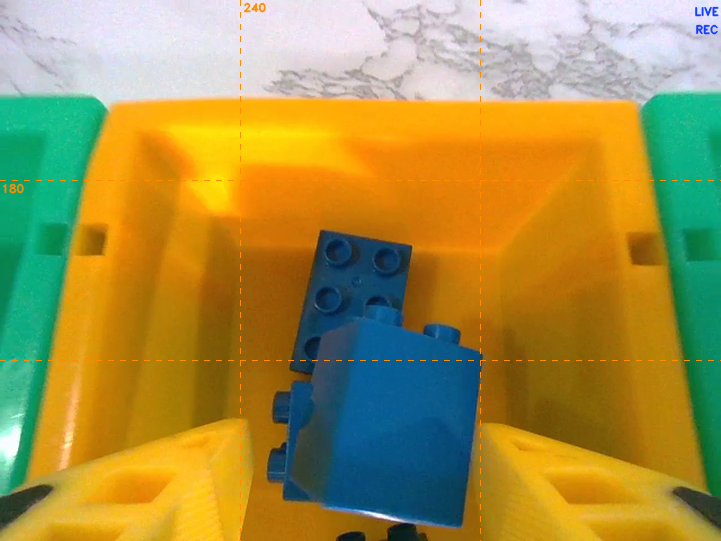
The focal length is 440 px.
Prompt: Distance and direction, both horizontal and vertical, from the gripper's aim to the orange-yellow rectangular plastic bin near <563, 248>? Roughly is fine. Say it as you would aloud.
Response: Fifty-one millimetres right; thirty-one millimetres up

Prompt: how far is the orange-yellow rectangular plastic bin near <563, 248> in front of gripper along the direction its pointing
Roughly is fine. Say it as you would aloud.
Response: Thirty-six millimetres

